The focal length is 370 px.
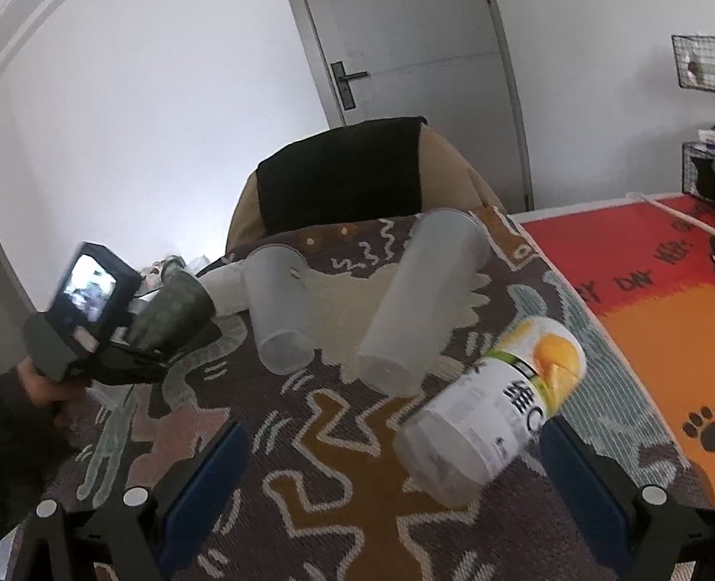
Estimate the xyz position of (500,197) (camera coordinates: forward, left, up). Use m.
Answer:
(1.734, -0.717, 0.485)

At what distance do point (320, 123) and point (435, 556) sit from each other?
5.596ft

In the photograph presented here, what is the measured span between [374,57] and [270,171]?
1.122 metres

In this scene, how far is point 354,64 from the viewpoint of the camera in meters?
1.426

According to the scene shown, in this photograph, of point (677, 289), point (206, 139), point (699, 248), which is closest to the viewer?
point (677, 289)

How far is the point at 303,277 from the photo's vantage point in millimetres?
432

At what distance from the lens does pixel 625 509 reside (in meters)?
0.054

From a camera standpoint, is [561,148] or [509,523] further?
[561,148]

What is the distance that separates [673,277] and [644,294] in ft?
0.184

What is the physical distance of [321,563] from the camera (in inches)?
7.32

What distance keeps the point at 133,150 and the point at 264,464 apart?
195.8 centimetres

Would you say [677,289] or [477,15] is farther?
[477,15]

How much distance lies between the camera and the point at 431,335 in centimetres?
28.8

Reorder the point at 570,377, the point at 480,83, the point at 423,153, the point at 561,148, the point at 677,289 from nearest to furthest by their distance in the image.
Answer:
1. the point at 570,377
2. the point at 677,289
3. the point at 423,153
4. the point at 561,148
5. the point at 480,83

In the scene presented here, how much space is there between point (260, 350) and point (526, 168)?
1.733 metres

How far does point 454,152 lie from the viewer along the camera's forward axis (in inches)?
22.40

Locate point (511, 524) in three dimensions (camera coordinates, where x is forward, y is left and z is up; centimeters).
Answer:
(17.0, -8.8, -13.7)

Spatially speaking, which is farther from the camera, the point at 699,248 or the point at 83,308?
the point at 699,248

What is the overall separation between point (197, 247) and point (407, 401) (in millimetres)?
1900

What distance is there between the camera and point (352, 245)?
52.8cm

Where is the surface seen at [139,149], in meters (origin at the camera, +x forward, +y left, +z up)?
(1.596, 1.166, 0.756)

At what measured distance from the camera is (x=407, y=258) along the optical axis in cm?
35.0

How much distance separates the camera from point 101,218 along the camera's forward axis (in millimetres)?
1778
